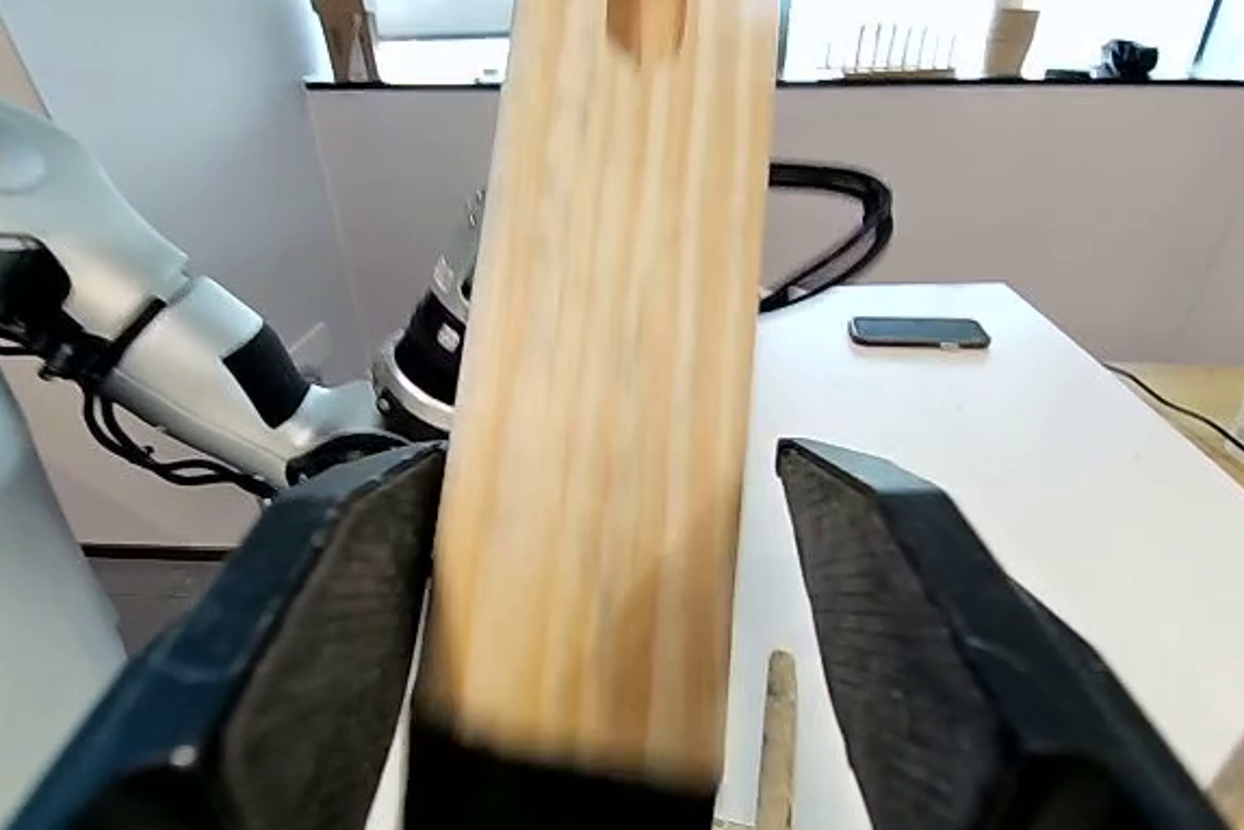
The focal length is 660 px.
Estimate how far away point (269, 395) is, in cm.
34.5
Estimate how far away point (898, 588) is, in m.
0.064
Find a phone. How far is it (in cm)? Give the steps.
Pixel: (865, 330)
Edges: (850, 330), (986, 334)
Apparent size = √((986 − 850)² + (334 − 330)²) = 136 px
Physical size ≈ 16.4 cm
Distance from the camera = focal length × physical size / apparent size = 660 × 16.4 / 136 = 79.6 cm
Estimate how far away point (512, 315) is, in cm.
9.1
